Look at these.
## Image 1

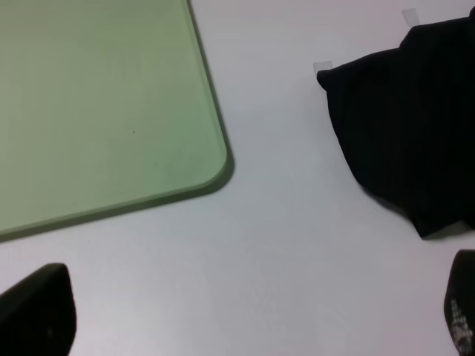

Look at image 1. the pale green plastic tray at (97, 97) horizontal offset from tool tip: Left: 14.3 cm.
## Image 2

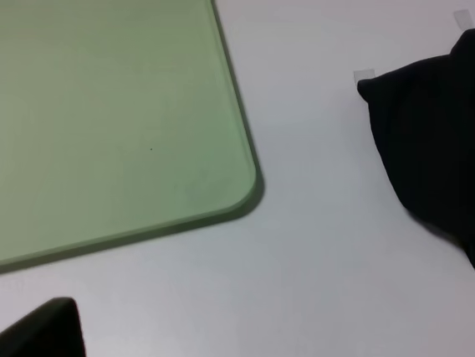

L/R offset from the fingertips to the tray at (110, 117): Left: 14.2 cm.
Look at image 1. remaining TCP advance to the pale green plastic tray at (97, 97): 34.1 cm.
